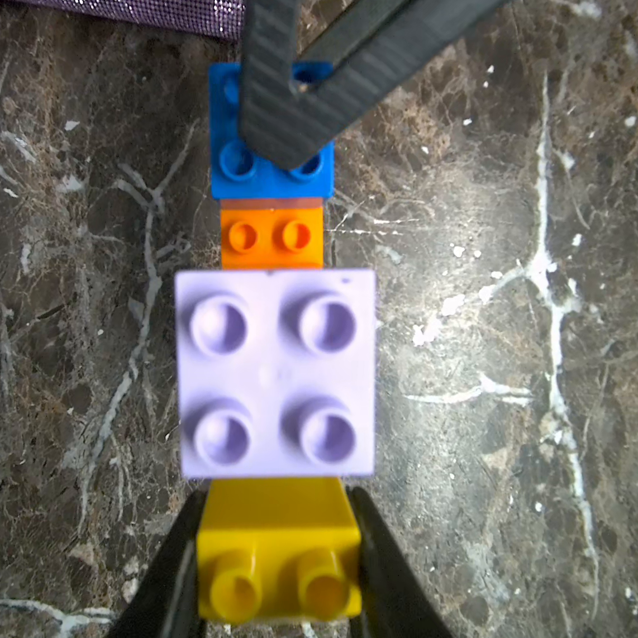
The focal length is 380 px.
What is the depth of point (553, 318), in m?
0.214
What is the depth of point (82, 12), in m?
0.195
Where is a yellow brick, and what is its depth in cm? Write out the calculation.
Position in the image: (277, 532)
Edge pixels: (197, 552), (359, 547)
Size in pixels = √((359 - 197)² + (552 - 547)²) = 162 px
True size ≈ 3.0 cm
Depth = focal length · true size / size in pixels = 380 · 3.0 / 162 = 7.0 cm
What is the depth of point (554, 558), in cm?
21.9
